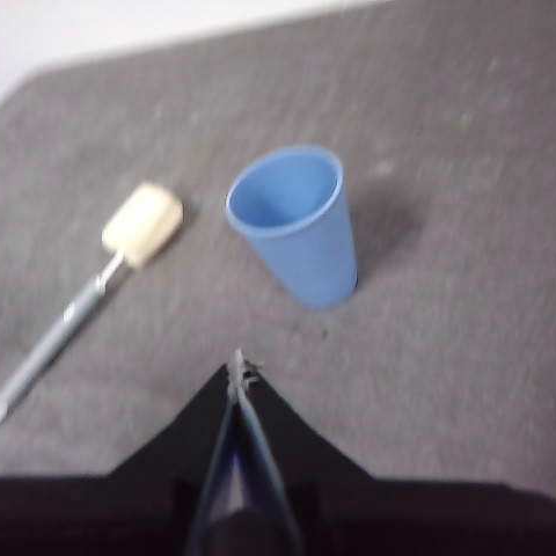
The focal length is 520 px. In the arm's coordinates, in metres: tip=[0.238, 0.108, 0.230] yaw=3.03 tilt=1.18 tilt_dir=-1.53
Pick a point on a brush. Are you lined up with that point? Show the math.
Brush: pixel (97, 291)
Going straight down, the gripper lands: below the picture
Error right in the picture: about -0.216 m
Error up in the picture: about 0.278 m
Picture right, in the arm's axes = (cos(yaw), sin(yaw)) = (cos(3.03), sin(3.03)) = (-0.994, 0.111)
Picture up, in the arm's axes = (-sin(yaw), cos(yaw)) = (-0.111, -0.994)
Move = error right * picture right + error up * picture up = -0.216 * (-0.994, 0.111) + 0.278 * (-0.111, -0.994) = (0.184, -0.300) m
Goal = tip + move = (0.238, 0.108) + (0.184, -0.300) = (0.422, -0.192) m
Distance to move = sqrt(0.184^2 + (-0.300)^2) = 0.352 m
Lined up (within 0.02 m)? 0.352 >= 0.02, so no
